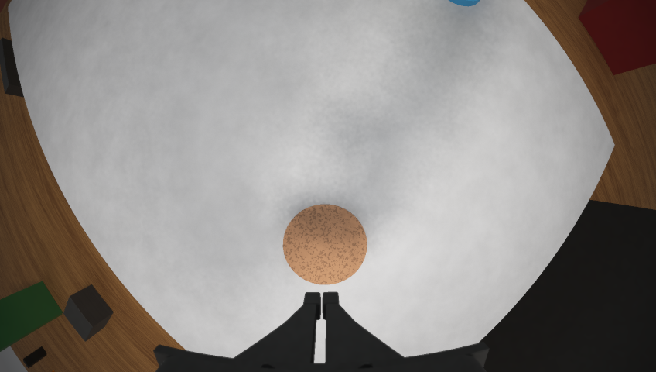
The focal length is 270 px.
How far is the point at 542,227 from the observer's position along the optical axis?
33.1cm

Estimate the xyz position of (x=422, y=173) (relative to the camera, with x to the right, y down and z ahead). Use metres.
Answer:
(0.119, -0.015, 0.324)

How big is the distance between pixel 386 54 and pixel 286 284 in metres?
0.32

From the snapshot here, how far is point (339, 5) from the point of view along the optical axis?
309mm

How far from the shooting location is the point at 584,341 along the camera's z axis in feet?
0.94

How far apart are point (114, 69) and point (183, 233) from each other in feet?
0.96

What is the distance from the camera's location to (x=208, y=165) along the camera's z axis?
322 millimetres

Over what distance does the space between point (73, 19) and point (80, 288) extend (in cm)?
170.7

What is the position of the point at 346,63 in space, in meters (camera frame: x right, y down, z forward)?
(0.023, -0.154, 0.315)

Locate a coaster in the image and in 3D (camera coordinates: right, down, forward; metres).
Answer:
(325, 244), at (-0.003, 0.072, 0.325)

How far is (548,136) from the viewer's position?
1.054 feet

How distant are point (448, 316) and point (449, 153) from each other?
23.5 centimetres

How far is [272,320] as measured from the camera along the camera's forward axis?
1.105 ft

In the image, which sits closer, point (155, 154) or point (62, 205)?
point (155, 154)

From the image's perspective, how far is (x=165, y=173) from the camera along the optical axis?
32.3cm

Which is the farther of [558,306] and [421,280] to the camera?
[558,306]

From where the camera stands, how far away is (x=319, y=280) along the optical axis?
0.33 m
